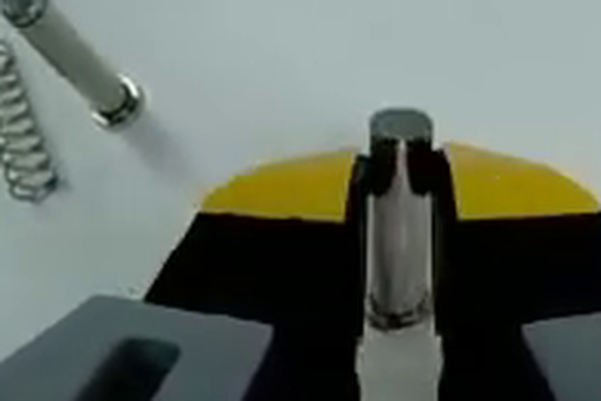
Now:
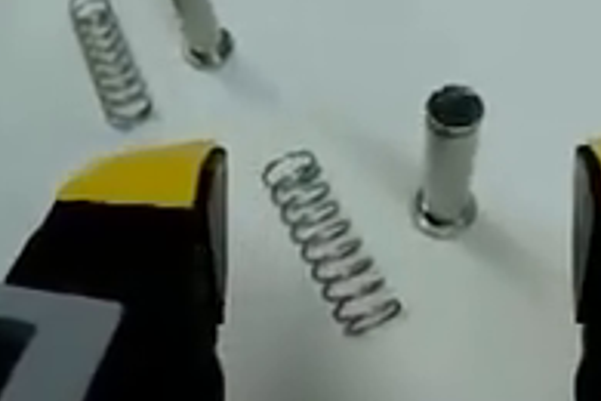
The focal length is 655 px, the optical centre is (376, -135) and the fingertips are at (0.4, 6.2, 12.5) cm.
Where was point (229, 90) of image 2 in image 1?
[139, 152]
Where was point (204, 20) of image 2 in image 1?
[101, 79]
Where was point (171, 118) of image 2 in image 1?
[83, 186]
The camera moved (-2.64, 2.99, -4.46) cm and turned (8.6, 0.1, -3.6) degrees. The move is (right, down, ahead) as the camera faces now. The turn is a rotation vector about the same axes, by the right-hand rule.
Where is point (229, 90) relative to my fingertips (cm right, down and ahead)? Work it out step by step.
Same point in image 1: (139, 152)
Lens distortion: too large to triangulate
Depth: about 19.4 cm
Right of the camera: about -4.6 cm
Down from the camera: about 7.1 cm
Offset = (right, down, depth) - fingertips = (-4.6, 7.1, 19.4) - (0.4, 6.2, 12.5) = (-5.0, 0.9, 6.9) cm
Would closing now pinch that exact spot? no
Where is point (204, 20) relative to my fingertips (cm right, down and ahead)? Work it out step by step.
Same point in image 1: (101, 79)
Lens distortion: too large to triangulate
Depth: about 19.3 cm
Right of the camera: about -5.3 cm
Down from the camera: about 4.8 cm
Offset = (right, down, depth) - fingertips = (-5.3, 4.8, 19.3) - (0.4, 6.2, 12.5) = (-5.7, -1.4, 6.8) cm
Would closing now pinch that exact spot? no
